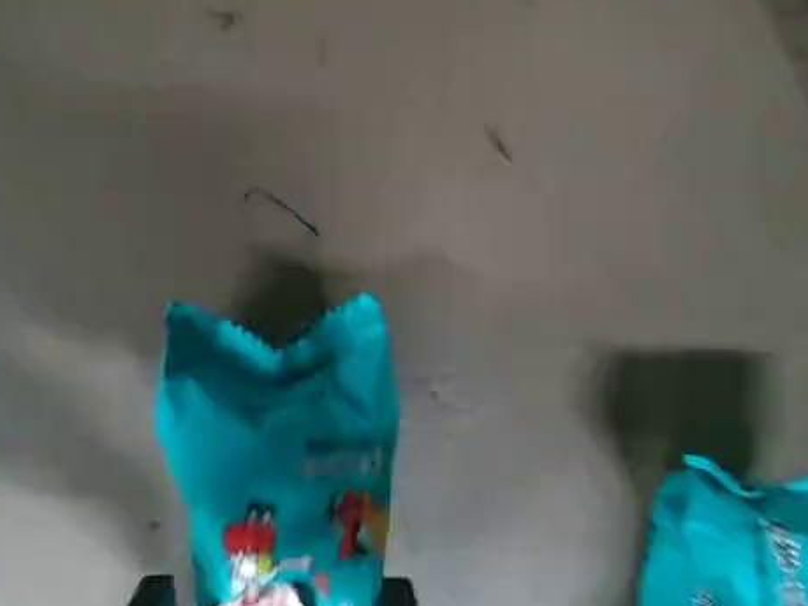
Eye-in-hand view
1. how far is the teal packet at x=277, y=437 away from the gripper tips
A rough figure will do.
~5 cm
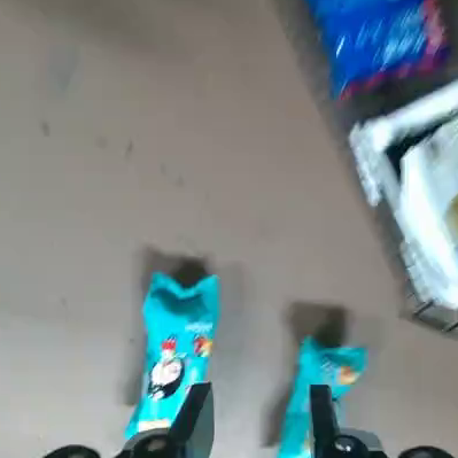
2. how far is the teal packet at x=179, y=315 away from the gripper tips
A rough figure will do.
~17 cm
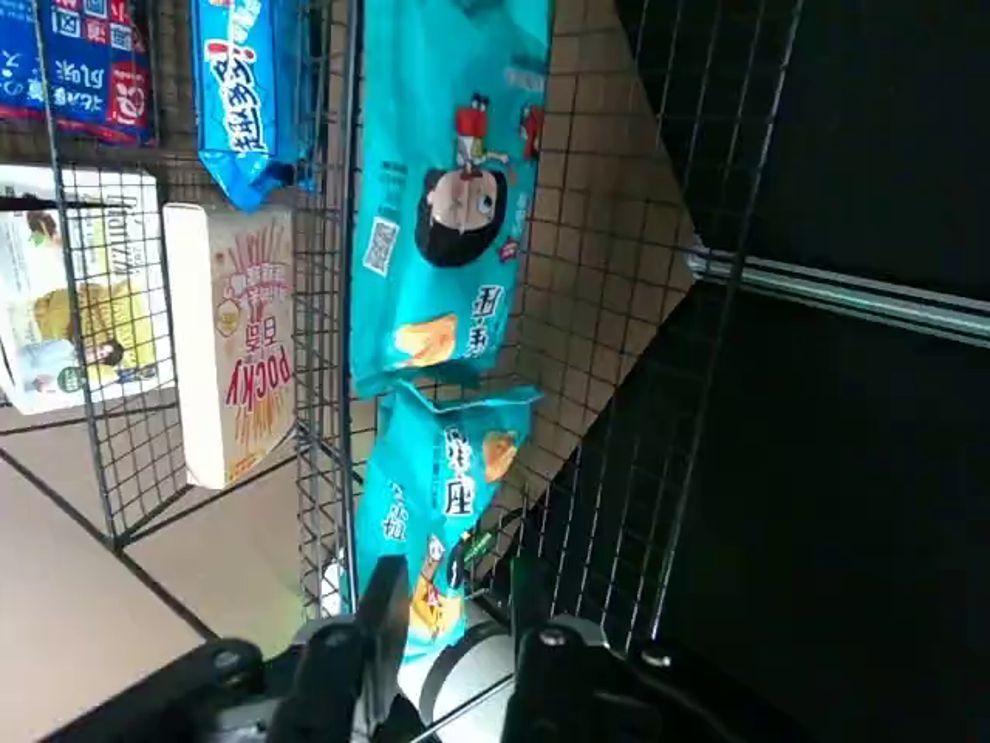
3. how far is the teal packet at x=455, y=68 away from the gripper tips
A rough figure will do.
~13 cm
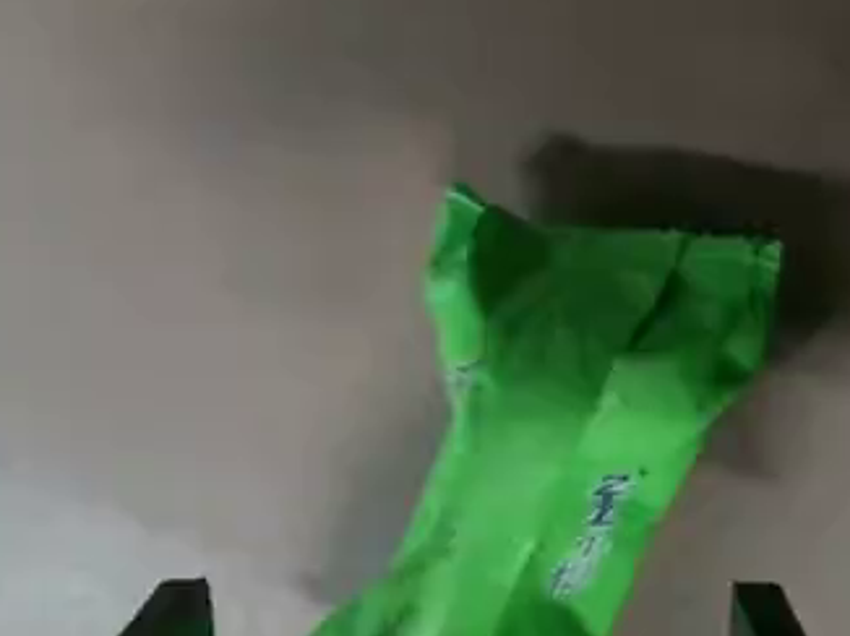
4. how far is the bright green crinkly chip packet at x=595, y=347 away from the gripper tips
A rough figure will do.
~4 cm
